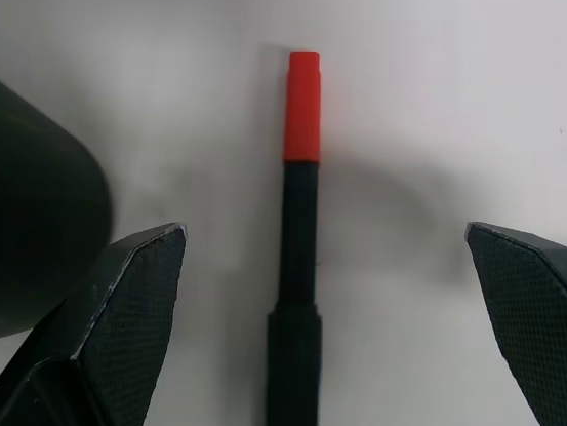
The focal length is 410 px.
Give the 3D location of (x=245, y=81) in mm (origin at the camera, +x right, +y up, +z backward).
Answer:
(-12, 40, -123)

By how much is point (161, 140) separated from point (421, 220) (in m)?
0.08

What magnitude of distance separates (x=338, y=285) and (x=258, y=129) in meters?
0.05

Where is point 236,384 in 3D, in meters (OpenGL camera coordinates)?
(-0.012, -0.045, -0.109)

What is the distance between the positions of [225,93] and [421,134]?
0.06 metres

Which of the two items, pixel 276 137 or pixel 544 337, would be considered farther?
pixel 276 137

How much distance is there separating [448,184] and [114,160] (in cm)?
9.9

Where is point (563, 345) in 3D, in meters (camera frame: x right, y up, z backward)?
(0.046, -0.022, -0.065)

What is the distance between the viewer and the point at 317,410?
106 millimetres

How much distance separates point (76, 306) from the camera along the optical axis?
0.06 metres

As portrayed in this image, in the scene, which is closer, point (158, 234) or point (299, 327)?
point (158, 234)

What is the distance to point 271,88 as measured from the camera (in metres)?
0.12

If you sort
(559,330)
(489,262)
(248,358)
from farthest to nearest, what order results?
(248,358) → (489,262) → (559,330)

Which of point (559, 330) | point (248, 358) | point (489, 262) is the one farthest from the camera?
point (248, 358)

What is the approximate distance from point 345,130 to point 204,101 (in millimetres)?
43

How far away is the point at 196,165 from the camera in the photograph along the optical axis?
0.395 ft

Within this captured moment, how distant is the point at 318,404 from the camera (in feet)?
0.35

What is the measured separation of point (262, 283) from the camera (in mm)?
114

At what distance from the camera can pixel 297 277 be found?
11.1cm

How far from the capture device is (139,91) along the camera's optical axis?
0.410 feet

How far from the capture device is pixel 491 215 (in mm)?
113

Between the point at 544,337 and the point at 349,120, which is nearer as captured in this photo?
the point at 544,337

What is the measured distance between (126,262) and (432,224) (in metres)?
0.08
